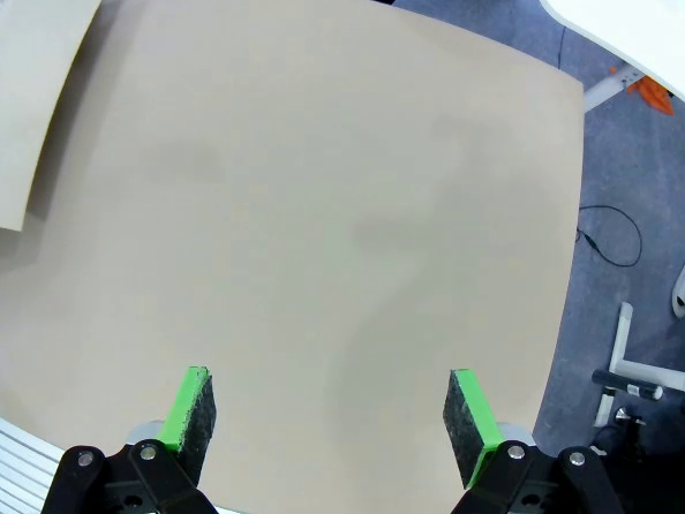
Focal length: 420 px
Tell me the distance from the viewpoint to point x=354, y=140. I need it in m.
0.425 meters
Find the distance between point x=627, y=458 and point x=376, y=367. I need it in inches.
61.9 inches
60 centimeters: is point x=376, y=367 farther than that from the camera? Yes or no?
no
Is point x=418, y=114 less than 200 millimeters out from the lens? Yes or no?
no
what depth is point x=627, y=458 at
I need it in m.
1.262 meters
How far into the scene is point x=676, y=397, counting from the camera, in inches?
56.0 inches
